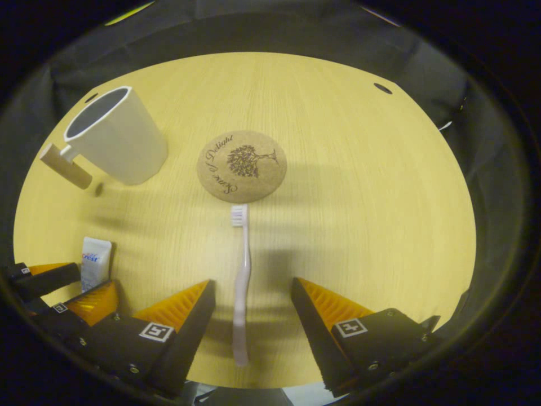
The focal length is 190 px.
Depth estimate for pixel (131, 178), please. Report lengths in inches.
5.6in
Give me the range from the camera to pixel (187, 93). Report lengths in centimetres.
22.7cm
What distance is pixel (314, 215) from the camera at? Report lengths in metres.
0.164m
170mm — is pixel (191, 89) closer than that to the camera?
no
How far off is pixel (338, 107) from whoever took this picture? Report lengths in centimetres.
24.1cm
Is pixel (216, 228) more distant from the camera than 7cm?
yes
